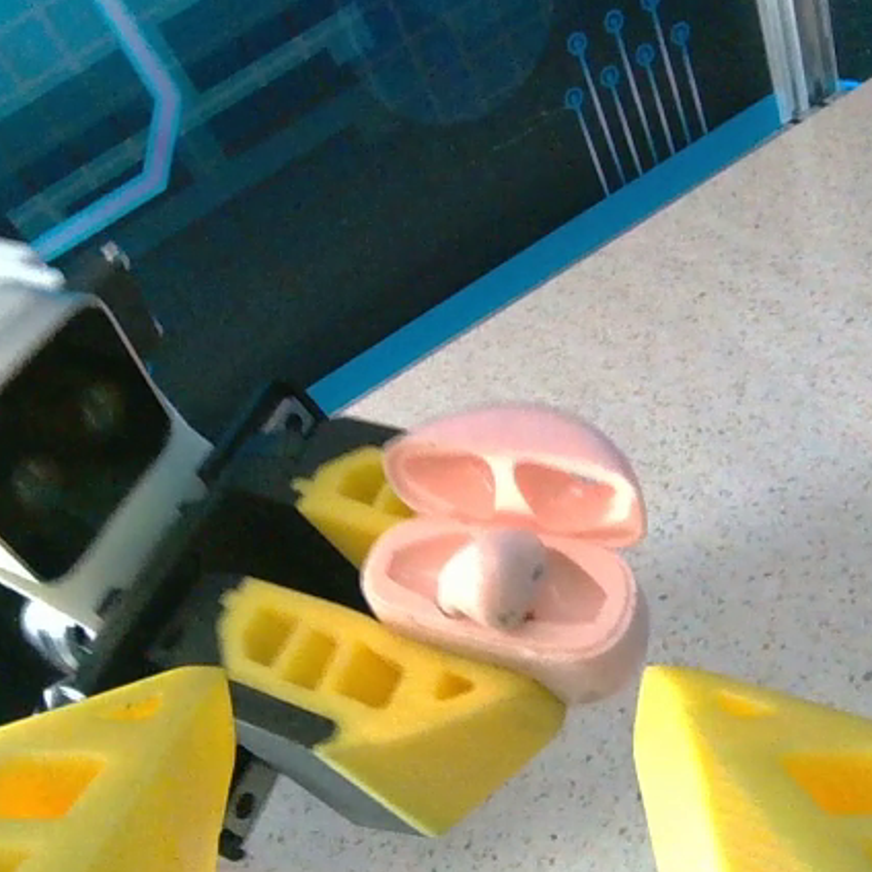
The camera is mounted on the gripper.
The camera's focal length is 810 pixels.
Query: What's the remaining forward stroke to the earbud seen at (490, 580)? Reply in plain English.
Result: Looking down the gripper's axis, the fingertips are behind the earbud seen at (490, 580) by 1.2 inches.
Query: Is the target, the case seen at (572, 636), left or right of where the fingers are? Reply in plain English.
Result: Measured against the claw, the case seen at (572, 636) lies right.
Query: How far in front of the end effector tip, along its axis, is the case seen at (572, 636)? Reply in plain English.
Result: The along-axis distance from the fingertips to the case seen at (572, 636) works out to 1.0 inches.
